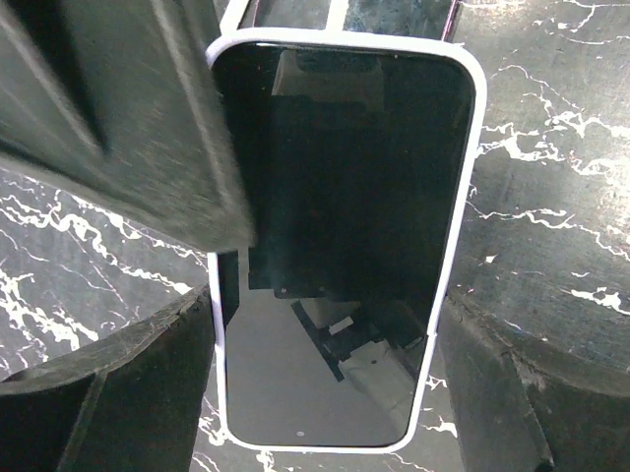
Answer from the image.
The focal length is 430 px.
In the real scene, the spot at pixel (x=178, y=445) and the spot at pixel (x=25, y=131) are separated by 8.0cm, point to point.
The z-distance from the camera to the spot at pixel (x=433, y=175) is 11.6cm.
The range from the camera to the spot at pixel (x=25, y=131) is 7.4cm.
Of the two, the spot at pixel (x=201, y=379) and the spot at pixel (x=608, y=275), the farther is the spot at pixel (x=608, y=275).
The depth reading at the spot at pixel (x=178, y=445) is 10.8cm.
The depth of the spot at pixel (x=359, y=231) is 12.4cm.
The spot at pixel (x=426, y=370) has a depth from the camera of 14.6cm.
